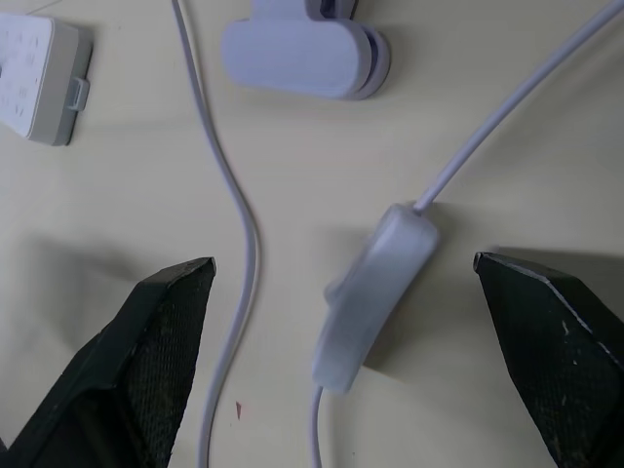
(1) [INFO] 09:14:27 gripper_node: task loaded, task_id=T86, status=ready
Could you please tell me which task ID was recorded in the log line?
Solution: The recorded task ID is T86.
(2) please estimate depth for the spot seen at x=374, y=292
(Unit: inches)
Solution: 4.2
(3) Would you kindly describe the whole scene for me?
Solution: Two dark gripper fingers reach in from the lower left and right over a pale, flat surface. Between them lies a thin, light-coloured cable with a small elongated block along it, and another stretch of cable curves down to the left. A pale clip sits near the top, and part of a white box-like object shows in the upper left corner.
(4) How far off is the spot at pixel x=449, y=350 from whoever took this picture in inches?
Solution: 4.4
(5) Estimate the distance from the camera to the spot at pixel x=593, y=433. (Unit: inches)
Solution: 2.4
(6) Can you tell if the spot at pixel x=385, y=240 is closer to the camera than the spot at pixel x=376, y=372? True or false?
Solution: True
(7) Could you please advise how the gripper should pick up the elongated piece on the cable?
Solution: Close the fingers gently across the narrow sides of the piece and lift slowly, so that the attached cable isn't tugged.
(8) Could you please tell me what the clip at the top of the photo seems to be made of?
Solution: It seems to be made of smooth, pale plastic.
